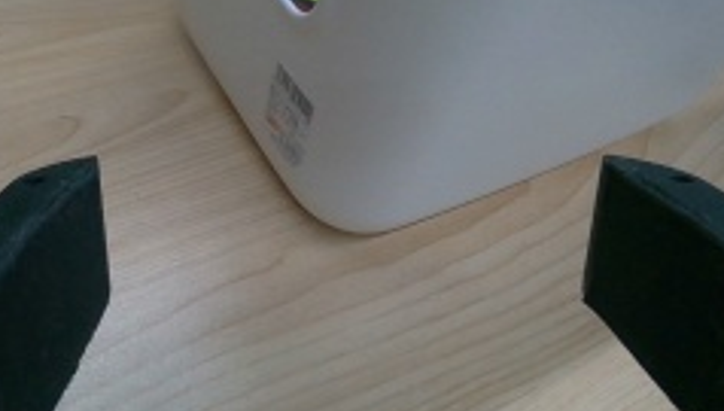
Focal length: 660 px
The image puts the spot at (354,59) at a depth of 19.4 cm.
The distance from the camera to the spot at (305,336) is 24.1 cm.
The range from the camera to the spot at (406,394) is 23.9 cm.
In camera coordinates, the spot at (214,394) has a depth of 21.9 cm.
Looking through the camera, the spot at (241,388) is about 22.2 cm away.
